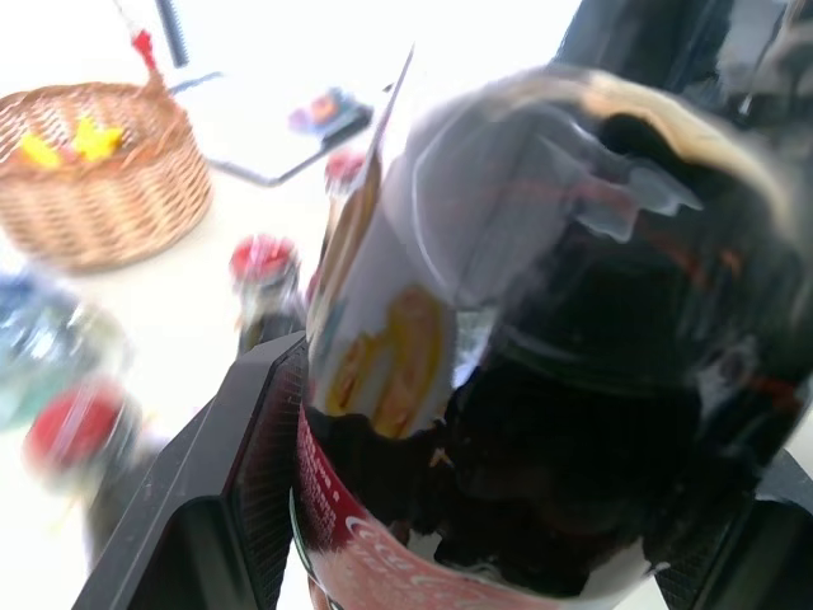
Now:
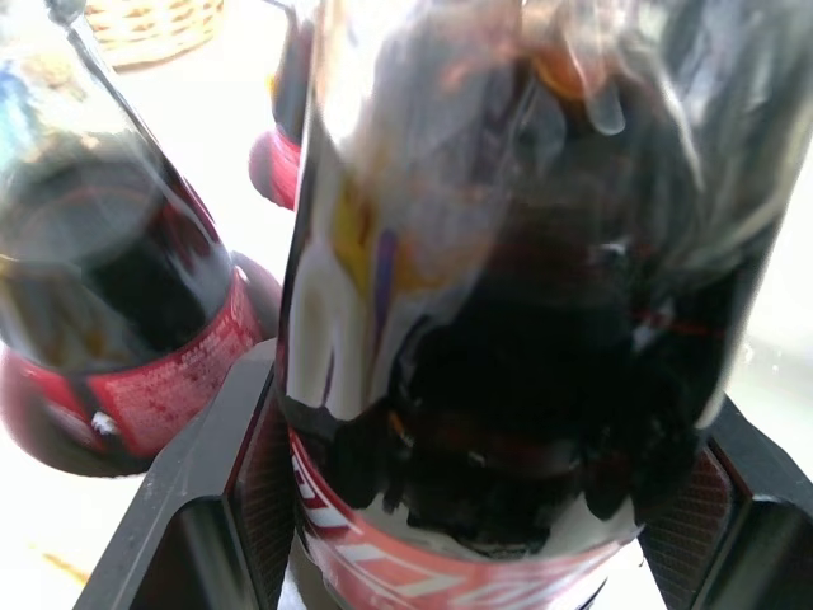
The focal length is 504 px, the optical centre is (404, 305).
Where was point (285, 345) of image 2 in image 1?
on the gripper
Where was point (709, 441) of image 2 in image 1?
on the gripper
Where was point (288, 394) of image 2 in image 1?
on the gripper
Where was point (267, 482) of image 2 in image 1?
on the gripper
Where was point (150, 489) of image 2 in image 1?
on the gripper
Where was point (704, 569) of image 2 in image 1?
on the gripper
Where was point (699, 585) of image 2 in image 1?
on the gripper
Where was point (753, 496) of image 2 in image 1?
on the gripper
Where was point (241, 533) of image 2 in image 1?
on the gripper
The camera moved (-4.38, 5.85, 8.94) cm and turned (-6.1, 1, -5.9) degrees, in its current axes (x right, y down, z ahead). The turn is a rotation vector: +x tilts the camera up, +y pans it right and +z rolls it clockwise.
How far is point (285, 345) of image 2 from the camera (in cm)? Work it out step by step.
Match in image 1: it moves with the camera, so can't triangulate
Depth ≈ 6.2 cm
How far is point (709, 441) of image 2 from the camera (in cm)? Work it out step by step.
Match in image 1: it moves with the camera, so can't triangulate
Depth ≈ 6.6 cm
